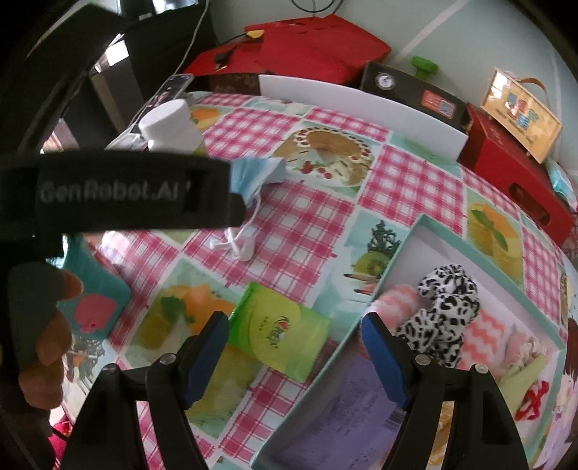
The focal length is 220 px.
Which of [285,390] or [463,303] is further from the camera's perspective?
[285,390]

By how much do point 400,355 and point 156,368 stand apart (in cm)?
9.3

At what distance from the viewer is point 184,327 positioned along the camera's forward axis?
15.7 cm

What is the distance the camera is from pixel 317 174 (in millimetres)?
227

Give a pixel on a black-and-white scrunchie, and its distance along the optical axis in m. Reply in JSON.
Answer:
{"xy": [444, 300], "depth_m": 0.113}

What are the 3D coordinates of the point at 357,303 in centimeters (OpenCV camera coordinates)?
(5.0, 3.7, 16.3)

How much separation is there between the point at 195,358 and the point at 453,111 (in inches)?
17.05

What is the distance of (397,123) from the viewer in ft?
0.952

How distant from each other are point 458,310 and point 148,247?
26.8 centimetres

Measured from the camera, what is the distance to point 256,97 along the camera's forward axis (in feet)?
1.065

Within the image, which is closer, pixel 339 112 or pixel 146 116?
pixel 146 116

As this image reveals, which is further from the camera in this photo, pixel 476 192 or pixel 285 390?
pixel 476 192

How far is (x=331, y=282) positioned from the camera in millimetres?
172

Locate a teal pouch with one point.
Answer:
(94, 307)

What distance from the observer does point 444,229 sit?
0.159 meters

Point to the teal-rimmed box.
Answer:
[412,236]

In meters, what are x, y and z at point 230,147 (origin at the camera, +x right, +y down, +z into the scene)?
(-0.083, -0.142, 0.261)

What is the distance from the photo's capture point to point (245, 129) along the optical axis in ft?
0.907

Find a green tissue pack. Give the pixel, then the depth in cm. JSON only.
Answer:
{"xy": [278, 336], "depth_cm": 13.1}

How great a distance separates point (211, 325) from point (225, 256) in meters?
0.099

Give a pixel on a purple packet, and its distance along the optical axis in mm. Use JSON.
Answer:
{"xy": [346, 408], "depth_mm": 109}

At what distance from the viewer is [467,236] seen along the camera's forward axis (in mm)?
189
